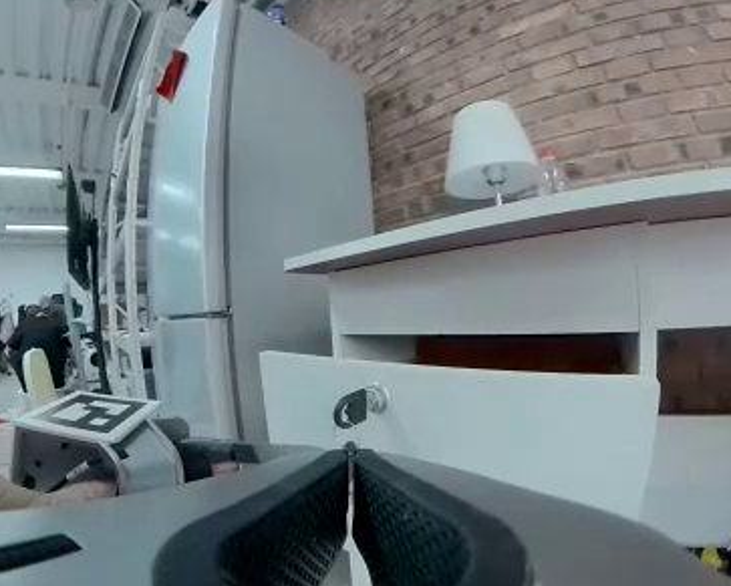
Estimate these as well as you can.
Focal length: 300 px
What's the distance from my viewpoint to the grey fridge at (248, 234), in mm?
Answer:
594
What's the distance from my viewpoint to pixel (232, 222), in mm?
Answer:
566
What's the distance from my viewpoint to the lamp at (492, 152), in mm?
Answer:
546
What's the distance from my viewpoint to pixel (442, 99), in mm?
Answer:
844
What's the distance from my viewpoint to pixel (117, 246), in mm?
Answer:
1062
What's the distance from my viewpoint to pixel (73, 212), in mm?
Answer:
1417
